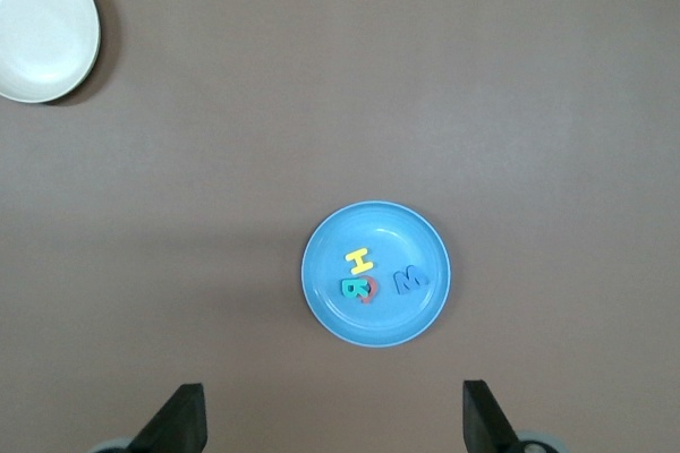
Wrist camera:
the blue plate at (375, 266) distance from fingertips ... 17.1 in
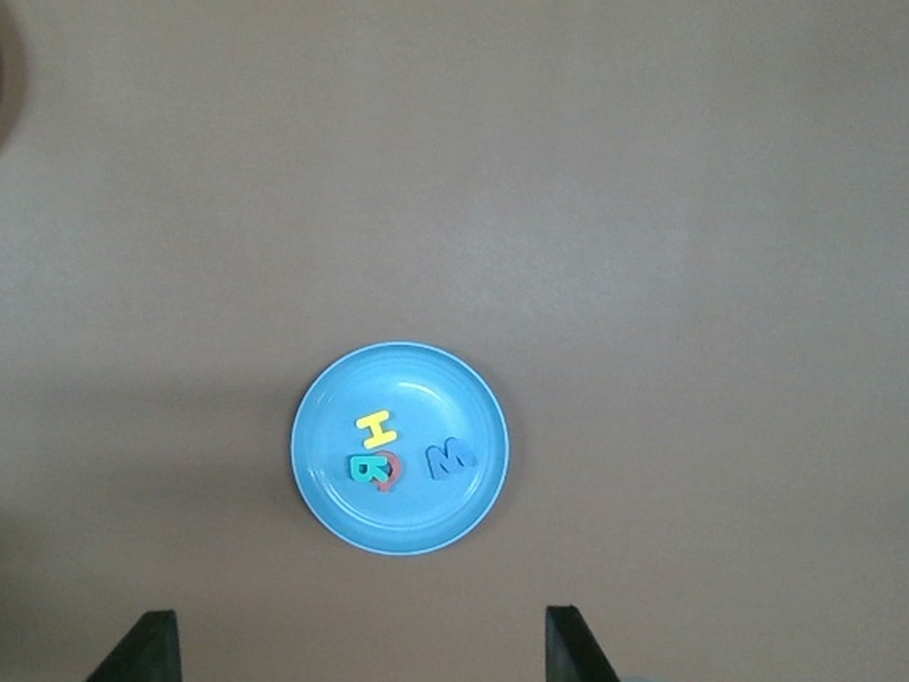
the blue plate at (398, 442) distance from fingertips ... 16.5 in
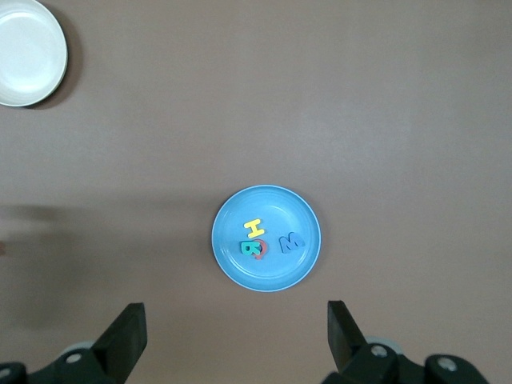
the blue plate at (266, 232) distance from fingertips ... 16.3 in
